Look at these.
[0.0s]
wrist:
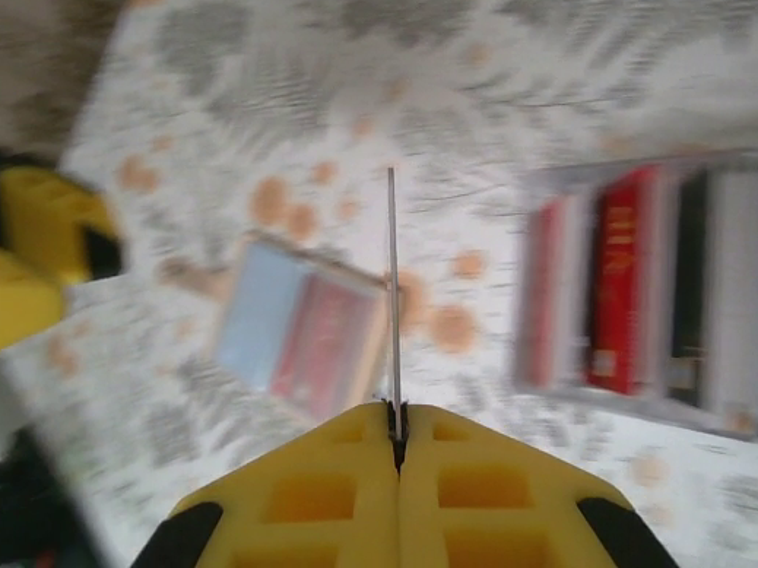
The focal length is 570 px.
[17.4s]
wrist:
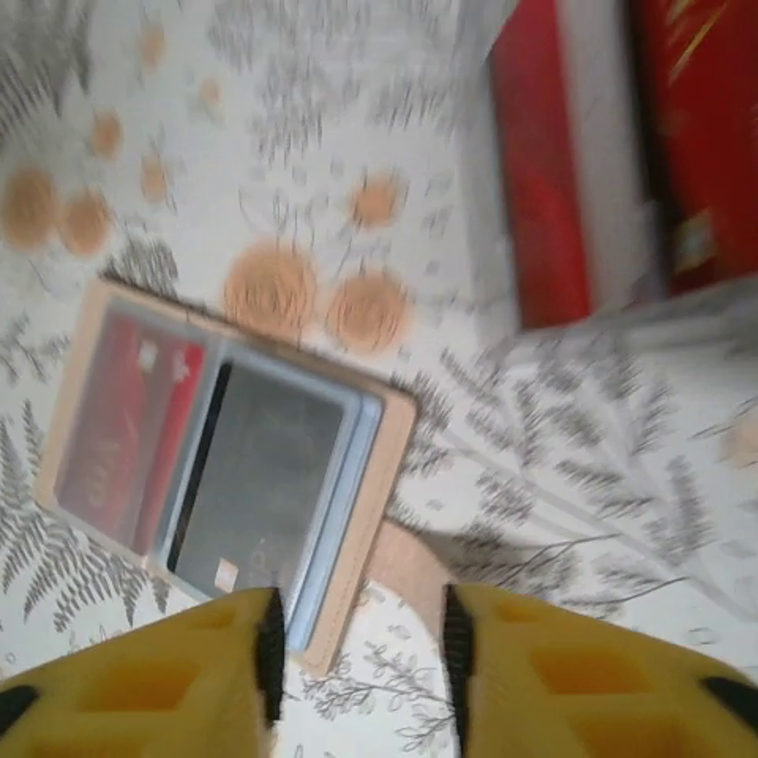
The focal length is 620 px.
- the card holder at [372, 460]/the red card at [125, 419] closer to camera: The card holder
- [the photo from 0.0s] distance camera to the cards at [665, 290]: 21.0 centimetres
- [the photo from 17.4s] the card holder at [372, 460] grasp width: 9.8 centimetres
